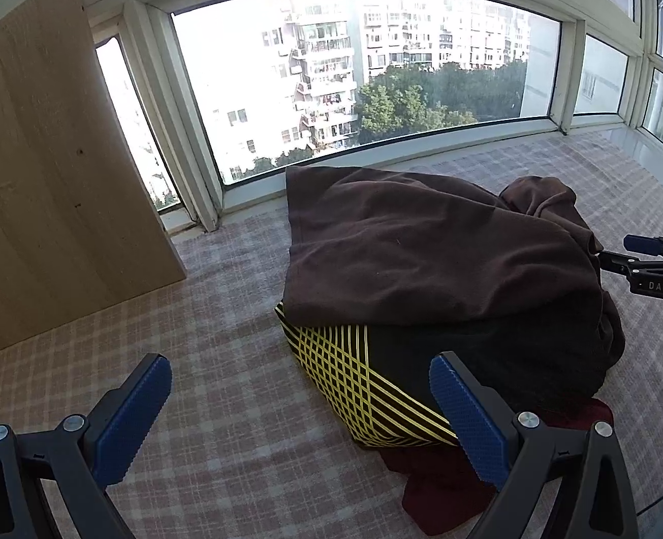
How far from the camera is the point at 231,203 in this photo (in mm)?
447

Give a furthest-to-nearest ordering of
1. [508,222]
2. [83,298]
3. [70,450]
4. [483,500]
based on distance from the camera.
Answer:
[83,298]
[508,222]
[483,500]
[70,450]

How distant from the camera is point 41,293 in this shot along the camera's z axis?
11.30 inches

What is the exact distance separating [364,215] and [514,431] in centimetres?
31.7

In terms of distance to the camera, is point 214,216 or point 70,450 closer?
point 70,450

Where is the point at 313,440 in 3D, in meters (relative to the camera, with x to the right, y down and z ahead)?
(-0.012, 0.148, 0.241)

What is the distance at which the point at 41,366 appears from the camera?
281 mm

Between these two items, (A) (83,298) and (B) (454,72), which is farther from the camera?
(B) (454,72)

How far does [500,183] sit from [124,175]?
0.546 metres

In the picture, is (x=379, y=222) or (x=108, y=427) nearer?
(x=108, y=427)

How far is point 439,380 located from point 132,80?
0.418 m

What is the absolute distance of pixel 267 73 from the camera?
35.8cm

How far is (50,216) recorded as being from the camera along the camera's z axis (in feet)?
0.802

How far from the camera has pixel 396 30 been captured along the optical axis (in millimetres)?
370

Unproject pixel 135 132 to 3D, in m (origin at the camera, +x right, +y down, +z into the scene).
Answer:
(-0.276, -0.196, 0.350)

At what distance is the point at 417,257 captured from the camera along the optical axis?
0.287 m

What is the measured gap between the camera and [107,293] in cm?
33.5

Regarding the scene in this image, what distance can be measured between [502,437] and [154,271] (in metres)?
0.391

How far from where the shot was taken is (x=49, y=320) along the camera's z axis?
12.30 inches

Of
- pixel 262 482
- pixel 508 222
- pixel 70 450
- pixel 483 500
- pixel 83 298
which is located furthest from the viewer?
pixel 83 298

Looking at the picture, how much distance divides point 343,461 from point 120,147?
1.196ft

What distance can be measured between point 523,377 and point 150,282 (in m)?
0.414

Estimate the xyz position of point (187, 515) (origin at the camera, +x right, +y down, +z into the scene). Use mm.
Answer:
(-120, 221, 190)
